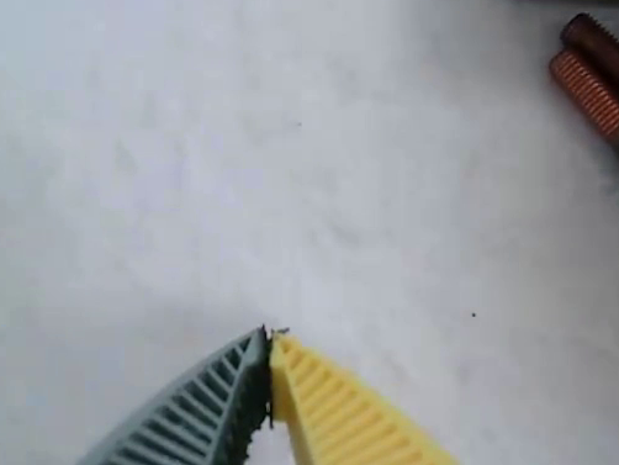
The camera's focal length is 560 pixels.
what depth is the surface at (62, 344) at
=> 6.2 inches
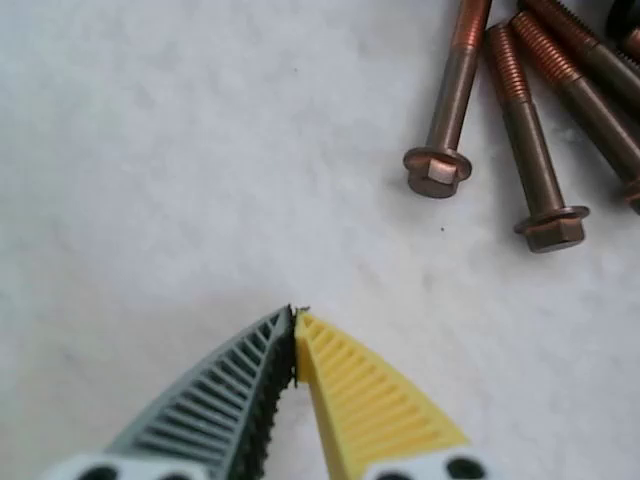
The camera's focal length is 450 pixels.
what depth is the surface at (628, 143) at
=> 5.3 inches
